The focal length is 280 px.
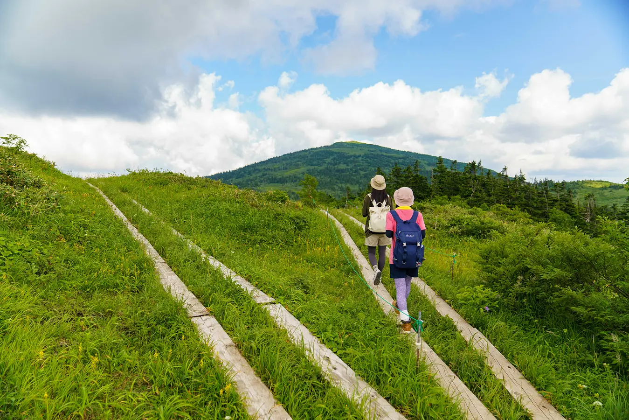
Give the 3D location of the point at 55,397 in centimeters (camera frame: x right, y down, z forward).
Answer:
(-252, 182, 277)

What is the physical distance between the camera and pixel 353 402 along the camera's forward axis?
118 inches

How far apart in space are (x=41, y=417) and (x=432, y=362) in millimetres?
4073

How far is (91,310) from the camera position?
4.19m

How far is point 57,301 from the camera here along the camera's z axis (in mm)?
4254

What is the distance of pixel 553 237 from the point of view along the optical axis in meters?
5.66

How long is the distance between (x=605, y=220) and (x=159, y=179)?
55.9ft

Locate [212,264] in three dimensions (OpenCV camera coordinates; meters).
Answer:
(-2.15, 1.15, 6.02)

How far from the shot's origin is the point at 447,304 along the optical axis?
5793mm

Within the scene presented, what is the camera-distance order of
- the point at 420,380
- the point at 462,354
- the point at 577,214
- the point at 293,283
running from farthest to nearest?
the point at 577,214 > the point at 293,283 > the point at 462,354 > the point at 420,380

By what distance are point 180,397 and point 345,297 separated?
11.5 feet

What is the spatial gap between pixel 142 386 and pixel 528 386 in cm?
462

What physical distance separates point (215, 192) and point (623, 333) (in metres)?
12.9

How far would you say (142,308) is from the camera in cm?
433

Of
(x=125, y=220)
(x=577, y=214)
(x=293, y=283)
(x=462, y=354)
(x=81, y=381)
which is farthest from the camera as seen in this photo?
(x=577, y=214)

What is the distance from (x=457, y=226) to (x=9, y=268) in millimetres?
14408

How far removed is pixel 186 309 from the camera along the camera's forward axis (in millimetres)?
4262

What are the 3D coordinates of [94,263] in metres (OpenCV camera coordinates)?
(-4.13, 1.01, 5.36)

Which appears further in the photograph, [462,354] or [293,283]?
[293,283]

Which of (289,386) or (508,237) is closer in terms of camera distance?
(289,386)

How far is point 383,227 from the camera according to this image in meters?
6.54

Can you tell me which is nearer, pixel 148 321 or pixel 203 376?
pixel 203 376

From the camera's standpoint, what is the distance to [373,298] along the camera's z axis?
5793 millimetres
